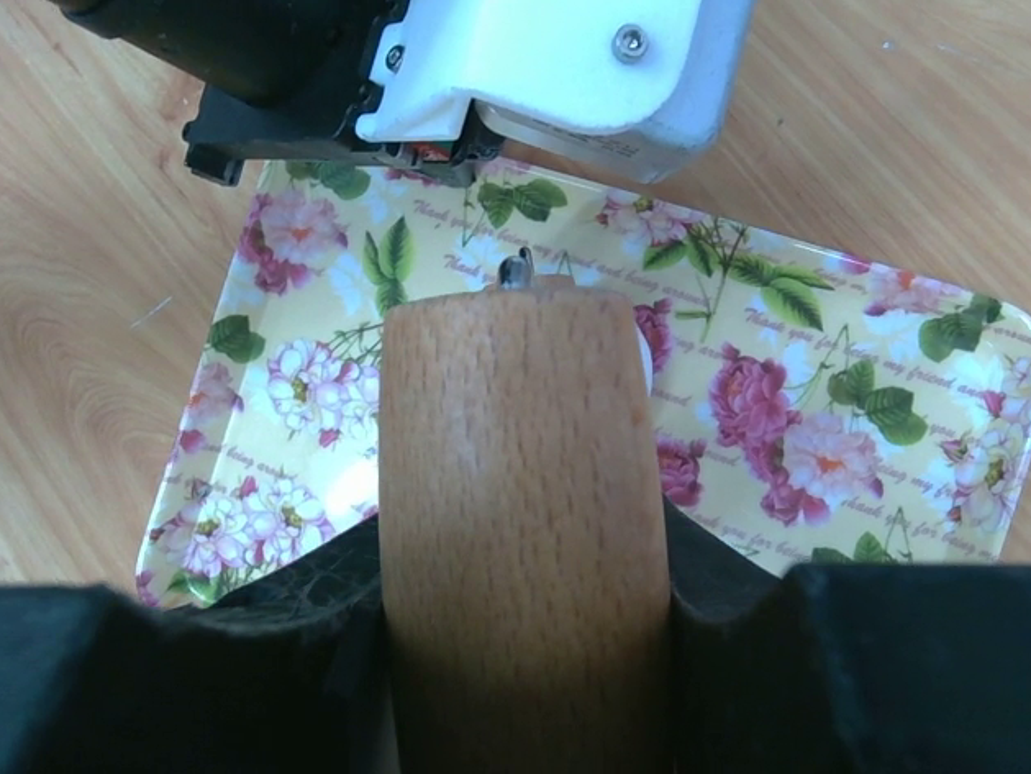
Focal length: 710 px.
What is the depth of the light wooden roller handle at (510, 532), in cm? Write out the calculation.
Actual size ≈ 3.3 cm
Edges: (380, 535), (662, 529)
Size in the image = √((662 - 380)² + (535 - 529)²) = 282 px
Depth = focal length · actual size / size in the image = 710 · 3.3 / 282 = 8.3 cm
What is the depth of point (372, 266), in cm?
28.1
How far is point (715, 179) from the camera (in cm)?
26.5
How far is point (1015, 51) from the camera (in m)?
0.25
